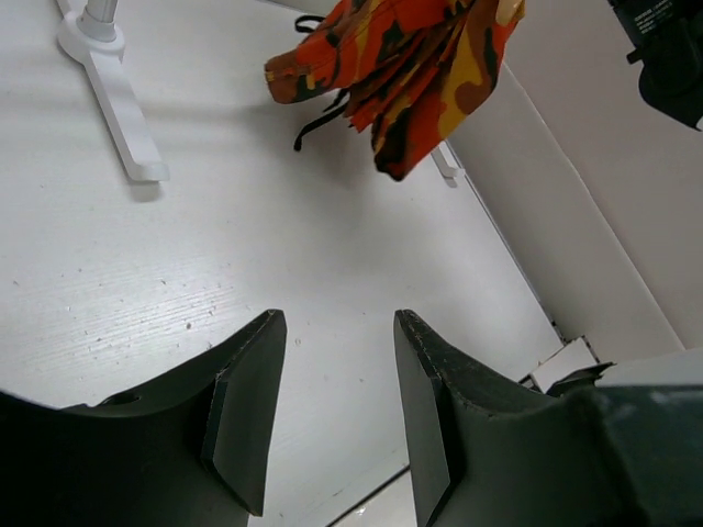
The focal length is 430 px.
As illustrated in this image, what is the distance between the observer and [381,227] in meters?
0.591

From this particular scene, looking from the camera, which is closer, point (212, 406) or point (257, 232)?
point (212, 406)

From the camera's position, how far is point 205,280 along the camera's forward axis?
0.412m

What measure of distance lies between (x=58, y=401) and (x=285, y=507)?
0.193m

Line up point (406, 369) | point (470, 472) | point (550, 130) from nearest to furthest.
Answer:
1. point (470, 472)
2. point (406, 369)
3. point (550, 130)

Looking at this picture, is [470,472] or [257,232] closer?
[470,472]

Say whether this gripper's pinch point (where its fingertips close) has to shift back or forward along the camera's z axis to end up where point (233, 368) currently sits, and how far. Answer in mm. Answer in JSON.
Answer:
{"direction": "back", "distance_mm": 58}

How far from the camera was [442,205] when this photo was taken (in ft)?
2.291

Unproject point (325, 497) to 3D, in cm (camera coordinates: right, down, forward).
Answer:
(-2.6, 20.2, 37.9)

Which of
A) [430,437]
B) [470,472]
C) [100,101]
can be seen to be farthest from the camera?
[100,101]

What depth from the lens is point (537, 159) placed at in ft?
2.452

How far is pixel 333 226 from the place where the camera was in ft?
1.773

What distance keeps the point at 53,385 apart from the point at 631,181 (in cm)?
76.3

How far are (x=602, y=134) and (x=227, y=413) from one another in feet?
2.488

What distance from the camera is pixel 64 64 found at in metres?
0.433

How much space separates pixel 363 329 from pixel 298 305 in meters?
0.083

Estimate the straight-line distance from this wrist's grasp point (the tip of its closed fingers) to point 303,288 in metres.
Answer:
0.326

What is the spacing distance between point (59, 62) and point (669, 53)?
56.4 cm

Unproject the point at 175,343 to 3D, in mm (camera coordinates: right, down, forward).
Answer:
(-155, 63, 369)

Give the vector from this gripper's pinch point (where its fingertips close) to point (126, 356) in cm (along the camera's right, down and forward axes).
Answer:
(-17.7, 5.3, 19.4)

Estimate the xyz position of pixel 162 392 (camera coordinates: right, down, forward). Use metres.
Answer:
(-0.035, 0.022, 0.077)

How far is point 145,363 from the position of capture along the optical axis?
34.8cm

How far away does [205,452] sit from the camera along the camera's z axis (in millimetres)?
73

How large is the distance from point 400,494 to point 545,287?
1.658 feet

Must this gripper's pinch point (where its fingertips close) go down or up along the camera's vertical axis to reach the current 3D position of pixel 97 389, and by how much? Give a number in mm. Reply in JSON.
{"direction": "down", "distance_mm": 74}

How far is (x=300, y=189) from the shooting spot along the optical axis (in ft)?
1.765

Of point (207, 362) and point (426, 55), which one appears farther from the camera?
point (426, 55)
